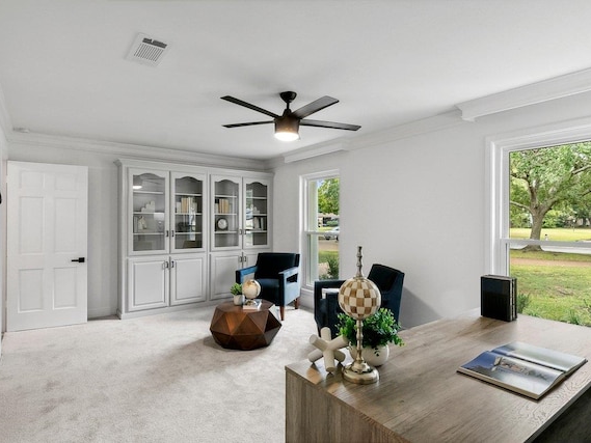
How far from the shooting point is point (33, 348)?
3.59m

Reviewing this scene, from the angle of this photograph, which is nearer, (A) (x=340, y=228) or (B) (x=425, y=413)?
(B) (x=425, y=413)

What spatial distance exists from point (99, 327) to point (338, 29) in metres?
4.24

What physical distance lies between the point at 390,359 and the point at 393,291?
207 cm

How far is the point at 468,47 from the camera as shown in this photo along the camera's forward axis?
2.24 m

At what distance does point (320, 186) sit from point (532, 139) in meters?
2.97

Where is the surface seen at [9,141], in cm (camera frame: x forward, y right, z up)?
(423, -343, 96)

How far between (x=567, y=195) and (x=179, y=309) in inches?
187

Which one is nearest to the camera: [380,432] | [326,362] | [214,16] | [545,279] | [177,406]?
[380,432]

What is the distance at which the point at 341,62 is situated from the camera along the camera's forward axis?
2.45 metres

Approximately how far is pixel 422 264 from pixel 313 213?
2169 millimetres

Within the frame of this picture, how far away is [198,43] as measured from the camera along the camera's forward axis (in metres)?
2.15

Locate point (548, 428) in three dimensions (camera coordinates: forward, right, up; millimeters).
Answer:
(1680, 1165, -956)

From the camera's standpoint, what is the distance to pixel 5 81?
272 cm

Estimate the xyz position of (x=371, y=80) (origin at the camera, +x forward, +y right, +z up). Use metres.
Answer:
(2.75, 0.58, 1.08)

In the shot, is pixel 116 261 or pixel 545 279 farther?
pixel 116 261

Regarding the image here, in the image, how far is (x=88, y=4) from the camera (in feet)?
5.78

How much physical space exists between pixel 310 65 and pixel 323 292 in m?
2.32

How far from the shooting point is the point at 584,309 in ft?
9.49

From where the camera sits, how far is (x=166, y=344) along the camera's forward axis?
3.72 m

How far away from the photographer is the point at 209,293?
550 centimetres

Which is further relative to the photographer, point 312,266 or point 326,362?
point 312,266

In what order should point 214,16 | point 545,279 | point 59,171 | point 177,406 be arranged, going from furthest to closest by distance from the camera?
point 59,171
point 545,279
point 177,406
point 214,16
